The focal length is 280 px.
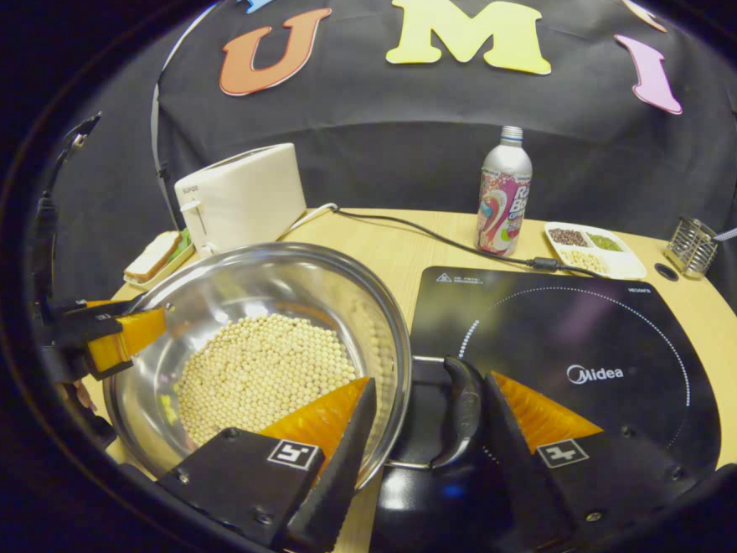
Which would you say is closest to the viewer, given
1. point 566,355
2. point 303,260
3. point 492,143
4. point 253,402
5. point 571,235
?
point 566,355

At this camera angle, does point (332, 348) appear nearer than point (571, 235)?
Yes

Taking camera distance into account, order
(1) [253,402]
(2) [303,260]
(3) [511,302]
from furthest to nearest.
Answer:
1. (2) [303,260]
2. (3) [511,302]
3. (1) [253,402]

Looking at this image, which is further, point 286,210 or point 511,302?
point 286,210

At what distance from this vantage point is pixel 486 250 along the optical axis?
0.347 m

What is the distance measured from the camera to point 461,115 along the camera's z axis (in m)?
0.439

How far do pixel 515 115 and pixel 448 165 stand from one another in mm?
203

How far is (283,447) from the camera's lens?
0.239 feet

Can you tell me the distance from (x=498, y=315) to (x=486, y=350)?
4.1cm

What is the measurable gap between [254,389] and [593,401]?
0.863 feet

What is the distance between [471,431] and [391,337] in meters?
0.078

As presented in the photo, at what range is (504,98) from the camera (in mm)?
386

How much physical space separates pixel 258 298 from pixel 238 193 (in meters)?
0.181

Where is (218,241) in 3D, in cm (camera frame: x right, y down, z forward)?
(-23.0, -5.8, 35.5)

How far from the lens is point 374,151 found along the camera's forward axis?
0.536 meters

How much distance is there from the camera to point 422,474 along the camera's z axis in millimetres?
108

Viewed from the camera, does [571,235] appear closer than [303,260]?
No

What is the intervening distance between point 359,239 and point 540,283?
10.95 inches

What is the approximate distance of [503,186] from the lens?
0.285 metres

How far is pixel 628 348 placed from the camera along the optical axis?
13.5 centimetres

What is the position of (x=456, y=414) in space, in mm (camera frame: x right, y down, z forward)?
(40, 78, 112)

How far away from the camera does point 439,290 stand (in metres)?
0.232

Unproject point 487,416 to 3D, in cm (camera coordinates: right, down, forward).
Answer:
(5.5, 8.0, 10.7)
